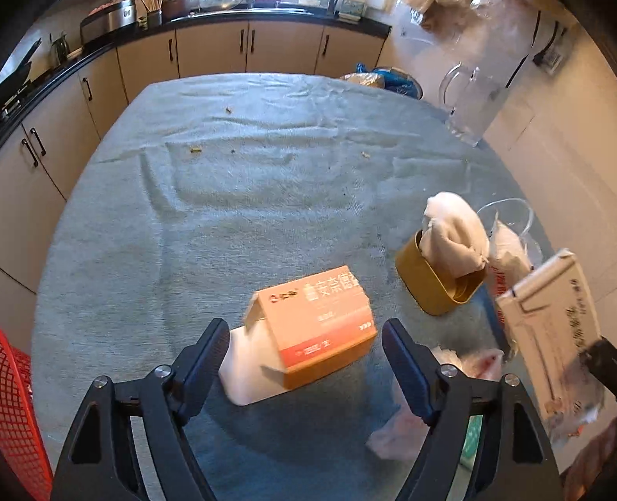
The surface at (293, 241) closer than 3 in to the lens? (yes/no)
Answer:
No
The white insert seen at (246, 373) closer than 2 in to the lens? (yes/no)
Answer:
No
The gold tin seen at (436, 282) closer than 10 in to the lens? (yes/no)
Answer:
Yes
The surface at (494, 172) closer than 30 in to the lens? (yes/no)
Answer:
Yes
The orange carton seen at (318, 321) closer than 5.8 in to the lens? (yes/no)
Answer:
Yes
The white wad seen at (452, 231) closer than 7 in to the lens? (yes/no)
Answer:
Yes
